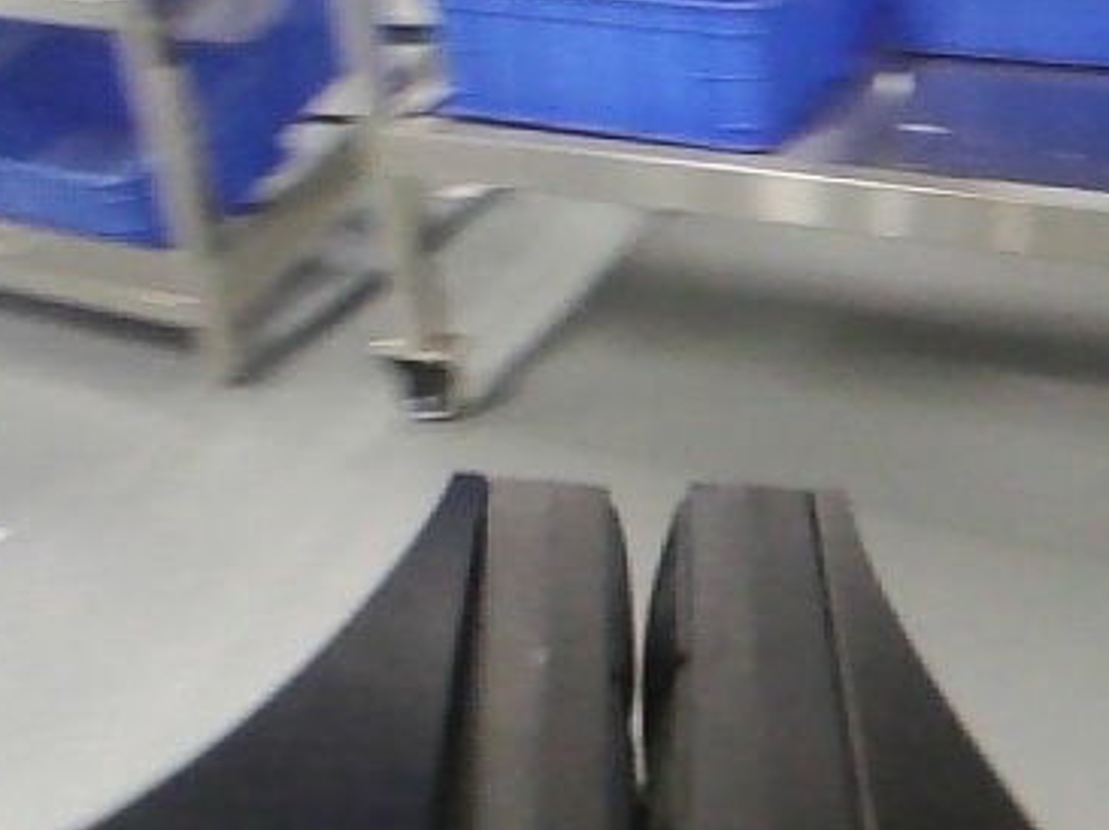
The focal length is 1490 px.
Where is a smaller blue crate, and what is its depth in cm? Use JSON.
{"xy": [707, 34], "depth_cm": 158.3}
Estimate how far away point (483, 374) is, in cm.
192.2
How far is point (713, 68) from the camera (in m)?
1.598
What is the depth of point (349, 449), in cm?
176.2
